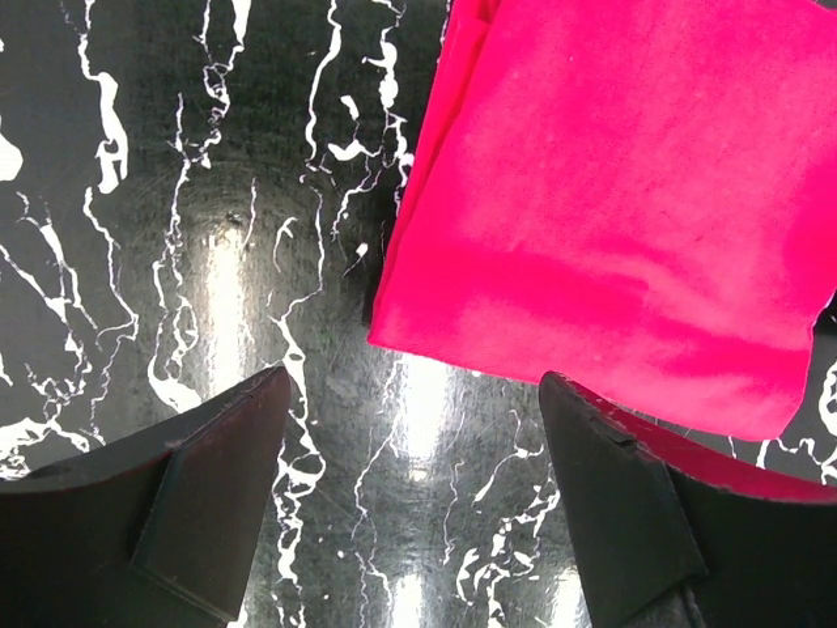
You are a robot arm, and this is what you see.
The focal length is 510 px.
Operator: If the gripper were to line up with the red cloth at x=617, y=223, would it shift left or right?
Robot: Right.
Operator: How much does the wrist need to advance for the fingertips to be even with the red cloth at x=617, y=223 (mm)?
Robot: 112 millimetres.
